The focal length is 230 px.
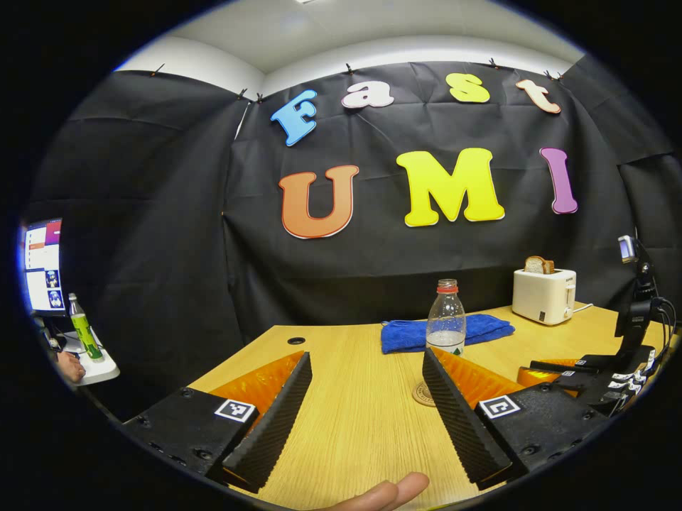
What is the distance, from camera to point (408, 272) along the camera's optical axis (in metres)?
0.647

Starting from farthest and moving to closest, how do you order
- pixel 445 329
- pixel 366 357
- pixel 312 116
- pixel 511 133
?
1. pixel 312 116
2. pixel 511 133
3. pixel 366 357
4. pixel 445 329

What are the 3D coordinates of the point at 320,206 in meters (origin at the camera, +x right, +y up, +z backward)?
(-0.074, 0.191, -0.757)

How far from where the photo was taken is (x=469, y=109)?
606 mm

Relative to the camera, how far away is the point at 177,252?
0.624 m

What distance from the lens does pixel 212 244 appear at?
2.450 feet

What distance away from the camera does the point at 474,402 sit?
0.223 feet

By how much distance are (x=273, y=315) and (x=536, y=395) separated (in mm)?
855

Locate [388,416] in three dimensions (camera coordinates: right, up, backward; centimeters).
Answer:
(5.7, -25.4, -23.3)

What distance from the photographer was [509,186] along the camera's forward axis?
0.579 meters

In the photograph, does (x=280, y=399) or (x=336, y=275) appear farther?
(x=336, y=275)

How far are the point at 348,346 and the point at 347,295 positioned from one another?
0.729 ft

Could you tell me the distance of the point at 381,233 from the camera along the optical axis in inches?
26.91

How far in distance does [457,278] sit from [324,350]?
44.9 cm

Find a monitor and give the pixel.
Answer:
[43,264]

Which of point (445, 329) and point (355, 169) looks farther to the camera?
point (355, 169)

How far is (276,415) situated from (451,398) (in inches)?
3.28

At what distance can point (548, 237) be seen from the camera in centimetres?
54.0

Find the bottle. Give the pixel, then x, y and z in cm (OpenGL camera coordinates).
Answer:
(446, 320), at (13.7, -9.8, -26.5)
